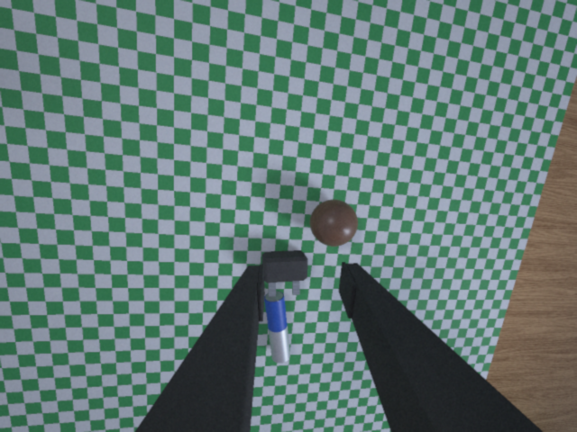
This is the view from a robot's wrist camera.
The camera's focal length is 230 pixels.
Prompt: what is distance of the battery at pixel (278, 327) to the camera
Use inches.
Response: 8.1

Prompt: what is distance of the ball at pixel (334, 222) to the camera
Use inches.
Response: 6.8

Prompt: what is distance of the plug at pixel (284, 269) to the camera
Use inches.
Response: 7.5

Prompt: what is distance of the spot at pixel (539, 146) to the camera
Use inches.
Response: 9.1

